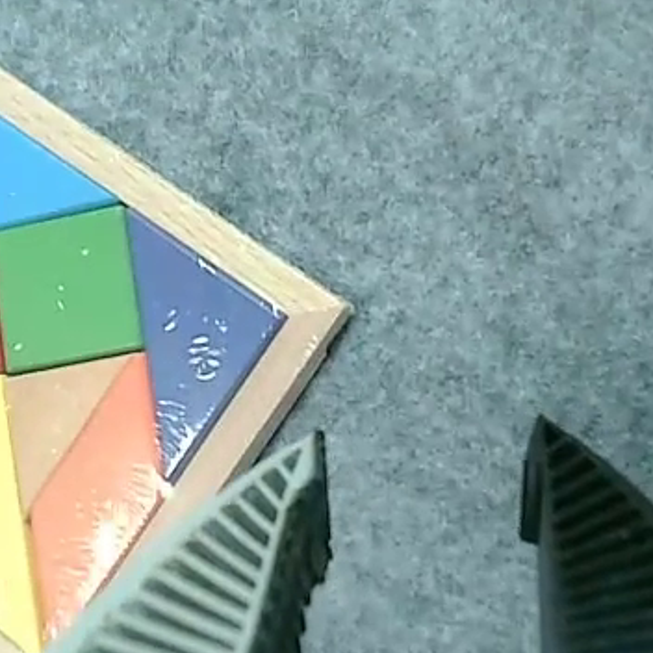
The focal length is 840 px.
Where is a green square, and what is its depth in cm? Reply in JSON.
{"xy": [62, 268], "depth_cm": 20.1}
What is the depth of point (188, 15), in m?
0.200
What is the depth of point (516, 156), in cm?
18.9
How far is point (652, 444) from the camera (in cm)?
18.2
